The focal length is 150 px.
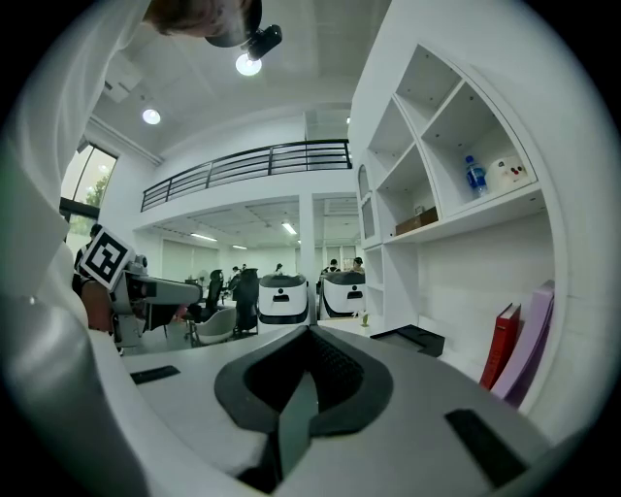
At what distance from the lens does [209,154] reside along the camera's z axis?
9.981 ft

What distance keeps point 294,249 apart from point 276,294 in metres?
3.279

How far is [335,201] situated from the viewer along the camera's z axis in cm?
299.5

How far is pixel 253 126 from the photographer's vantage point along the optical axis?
3139 mm

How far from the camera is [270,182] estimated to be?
8.282 feet

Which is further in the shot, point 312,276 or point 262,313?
point 312,276

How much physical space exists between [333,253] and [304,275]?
92.77 inches

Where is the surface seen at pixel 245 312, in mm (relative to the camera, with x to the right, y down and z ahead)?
(-923, 880, 1876)

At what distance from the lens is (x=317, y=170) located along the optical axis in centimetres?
247.1

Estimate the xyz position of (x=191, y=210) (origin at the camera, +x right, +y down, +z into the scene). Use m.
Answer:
(-2.668, -0.885, 2.668)

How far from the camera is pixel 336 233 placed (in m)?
4.044

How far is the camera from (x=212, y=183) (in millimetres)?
2833

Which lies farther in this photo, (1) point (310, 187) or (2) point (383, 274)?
(1) point (310, 187)

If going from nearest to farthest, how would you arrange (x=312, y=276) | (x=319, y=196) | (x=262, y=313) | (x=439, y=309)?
(x=439, y=309) → (x=262, y=313) → (x=312, y=276) → (x=319, y=196)

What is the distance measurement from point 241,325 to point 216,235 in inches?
135.54

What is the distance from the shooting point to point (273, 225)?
3997 millimetres

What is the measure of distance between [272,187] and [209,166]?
6.915 ft

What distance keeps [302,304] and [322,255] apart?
3.037 m

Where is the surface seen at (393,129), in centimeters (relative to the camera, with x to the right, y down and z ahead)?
(47.3, -69.4, 63.6)

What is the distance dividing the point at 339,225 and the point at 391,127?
338.2cm

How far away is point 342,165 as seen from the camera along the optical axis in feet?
8.921

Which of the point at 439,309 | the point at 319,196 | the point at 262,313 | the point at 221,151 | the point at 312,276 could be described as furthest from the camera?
the point at 221,151
